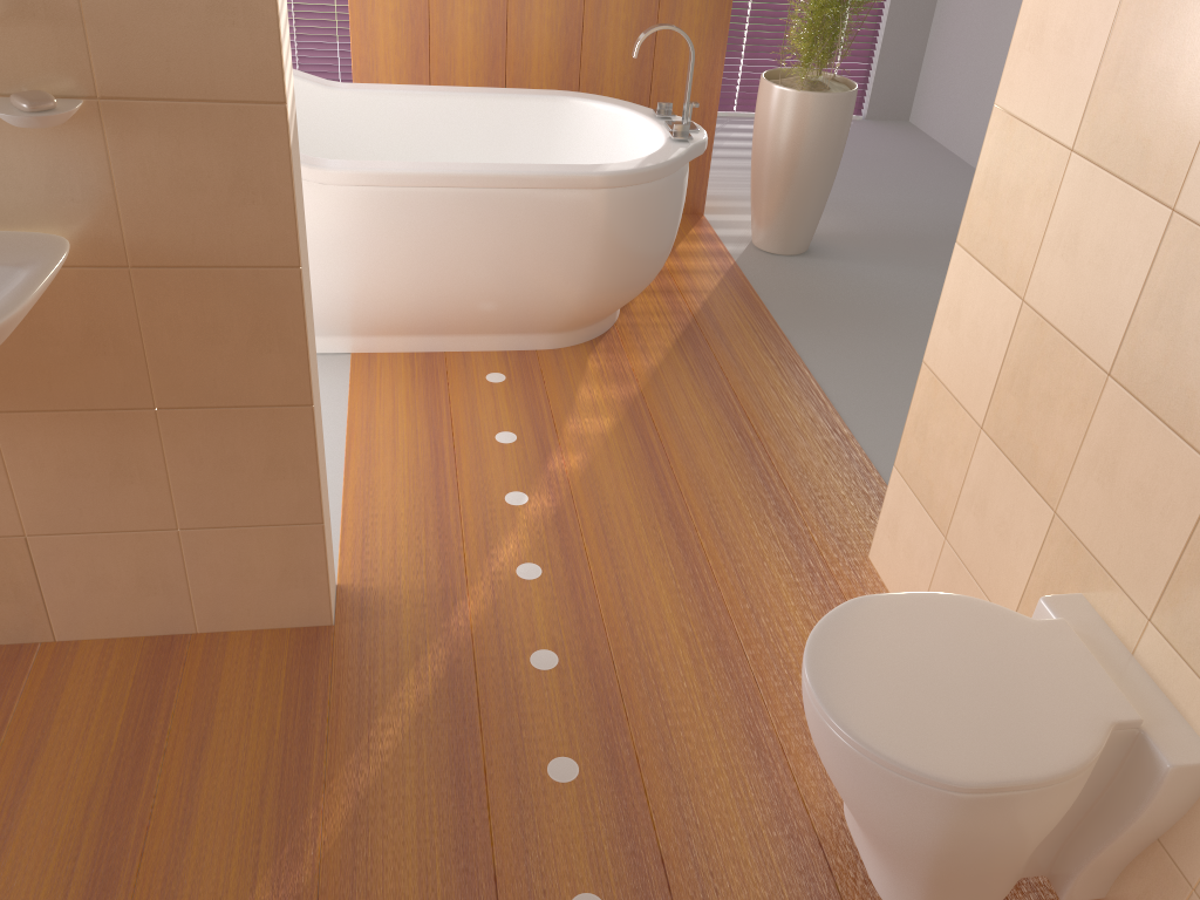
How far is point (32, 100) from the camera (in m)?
1.466
